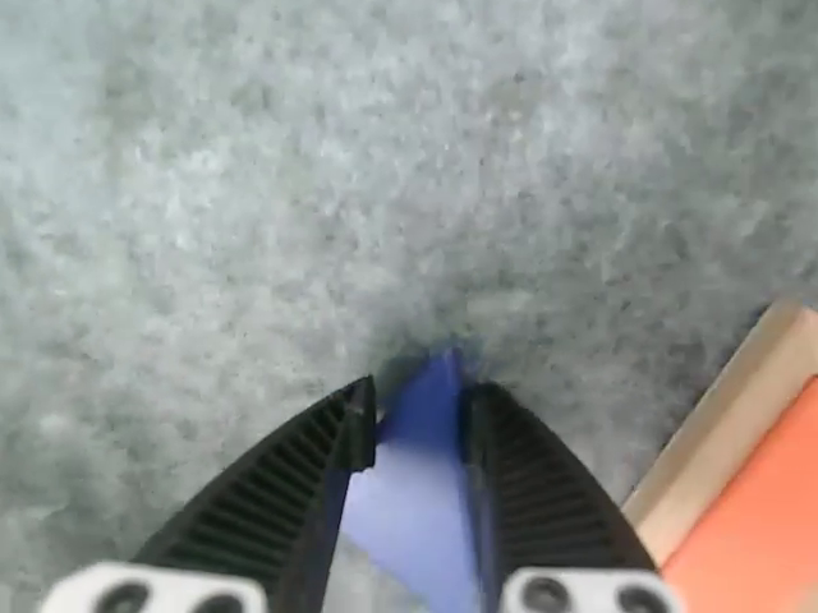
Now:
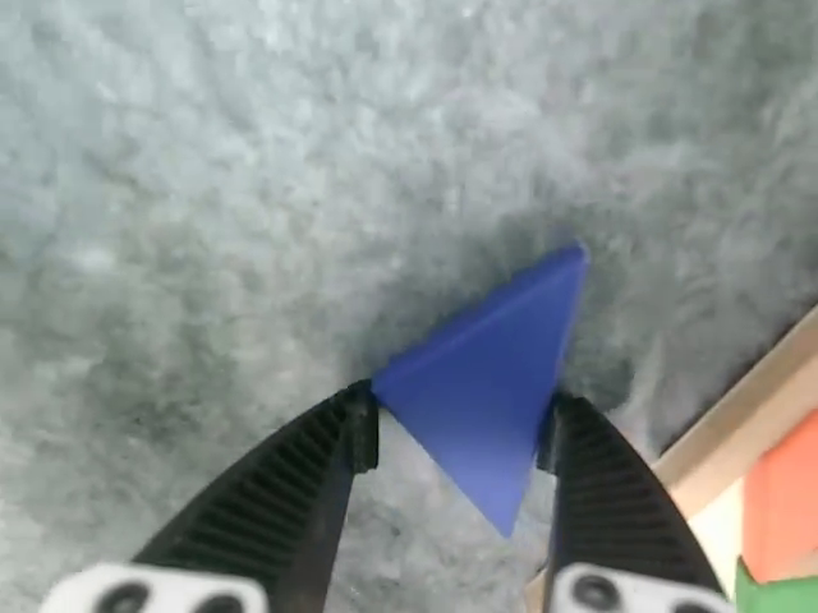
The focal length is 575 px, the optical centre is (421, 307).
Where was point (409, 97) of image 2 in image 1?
[293, 275]
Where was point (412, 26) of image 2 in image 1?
[286, 222]
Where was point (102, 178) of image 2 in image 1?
[59, 356]
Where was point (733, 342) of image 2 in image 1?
[618, 460]
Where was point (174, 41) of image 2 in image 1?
[106, 250]
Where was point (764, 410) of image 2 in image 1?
[651, 526]
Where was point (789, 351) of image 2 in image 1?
[668, 467]
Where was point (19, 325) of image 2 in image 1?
[2, 478]
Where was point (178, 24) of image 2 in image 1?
[108, 238]
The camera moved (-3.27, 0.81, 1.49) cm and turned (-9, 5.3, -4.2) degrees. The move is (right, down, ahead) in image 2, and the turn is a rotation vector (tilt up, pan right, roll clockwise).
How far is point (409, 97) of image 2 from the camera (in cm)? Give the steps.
Same point in image 1: (293, 275)
Lens distortion: small
Without the rotation = (293, 275) rotated by (9, -5.3, 4.2) degrees = (238, 169)
Parallax in x = 238 - 409 = -171 px
Pixels from centre = 238 - 421 = -183 px
Depth = (focal length × move right - pixels from centre × move ahead) / parallax = (575 × (-3.27) - (-183) × 1.49) / (-171) = (-1880.25 - (-272.67)) / (-171) = -1607.58 / (-171) = 9.4 cm
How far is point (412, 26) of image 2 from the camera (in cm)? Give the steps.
Same point in image 1: (286, 222)
Lens distortion: small
Without the rotation = (286, 222) rotated by (9, -5.3, 4.2) degrees = (232, 111)
Parallax in x = 232 - 412 = -180 px
Pixels from centre = 232 - 421 = -189 px
Depth = (focal length × move right - pixels from centre × move ahead) / parallax = (575 × (-3.27) - (-189) × 1.49) / (-180) = (-1880.25 - (-281.61)) / (-180) = -1598.64 / (-180) = 8.9 cm
